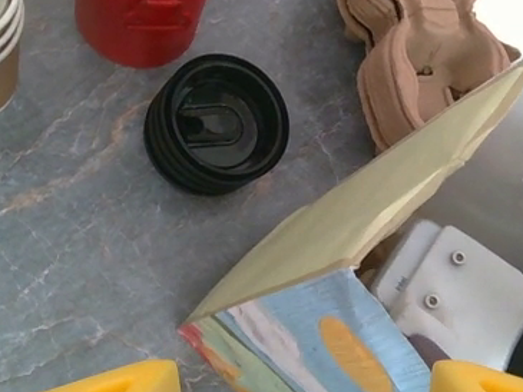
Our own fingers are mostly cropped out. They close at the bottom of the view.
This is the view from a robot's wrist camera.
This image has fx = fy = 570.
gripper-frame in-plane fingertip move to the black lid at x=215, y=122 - Left 6.2 centimeters, down 6.3 centimeters
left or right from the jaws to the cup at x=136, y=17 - Left
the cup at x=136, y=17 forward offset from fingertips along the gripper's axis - 29.3 centimeters
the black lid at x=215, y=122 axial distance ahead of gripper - 29.6 centimeters
